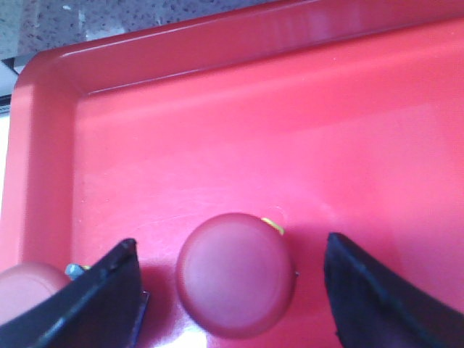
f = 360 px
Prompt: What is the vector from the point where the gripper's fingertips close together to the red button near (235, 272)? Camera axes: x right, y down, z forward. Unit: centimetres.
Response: (-0.1, 0.1, -0.6)

